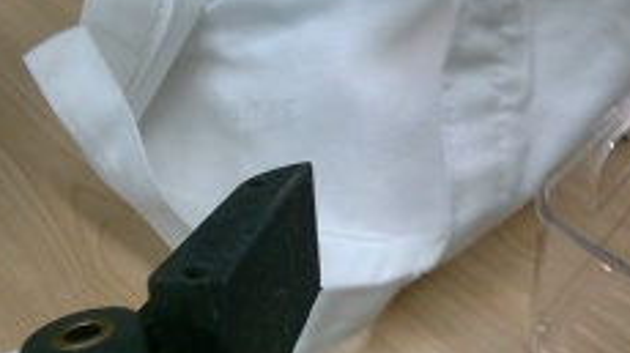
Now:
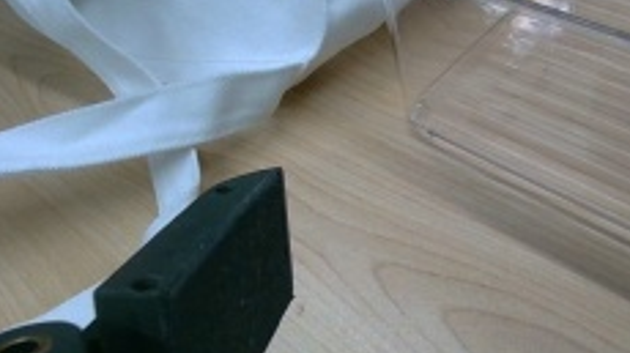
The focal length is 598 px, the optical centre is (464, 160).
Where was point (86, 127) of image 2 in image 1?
hidden
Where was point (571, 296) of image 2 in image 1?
out of view
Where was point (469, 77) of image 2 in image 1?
[594, 291]
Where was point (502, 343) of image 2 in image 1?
out of view
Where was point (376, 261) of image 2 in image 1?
out of view
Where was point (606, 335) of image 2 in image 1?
out of view
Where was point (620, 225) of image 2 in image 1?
out of view
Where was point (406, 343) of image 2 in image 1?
out of view
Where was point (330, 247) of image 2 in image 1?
out of view
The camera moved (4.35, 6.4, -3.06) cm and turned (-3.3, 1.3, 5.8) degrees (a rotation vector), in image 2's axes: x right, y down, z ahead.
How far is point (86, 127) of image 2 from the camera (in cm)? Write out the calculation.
Same point in image 1: hidden, so can't triangulate
Depth by eye ≈ 20.5 cm
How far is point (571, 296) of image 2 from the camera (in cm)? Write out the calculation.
Same point in image 1: out of view, so can't triangulate
Depth by eye ≈ 18.1 cm
